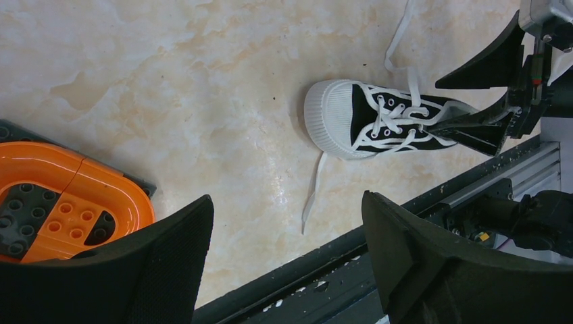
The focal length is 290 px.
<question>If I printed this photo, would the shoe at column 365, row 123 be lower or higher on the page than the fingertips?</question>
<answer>In the photo, the shoe at column 365, row 123 appears higher than the fingertips.</answer>
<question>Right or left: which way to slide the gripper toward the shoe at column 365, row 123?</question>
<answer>Right!</answer>
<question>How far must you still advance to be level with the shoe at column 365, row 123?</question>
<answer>0.175 meters in the pointing direction.</answer>
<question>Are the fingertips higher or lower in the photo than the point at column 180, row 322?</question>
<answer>In the photo, the fingertips appear higher than the point at column 180, row 322.</answer>
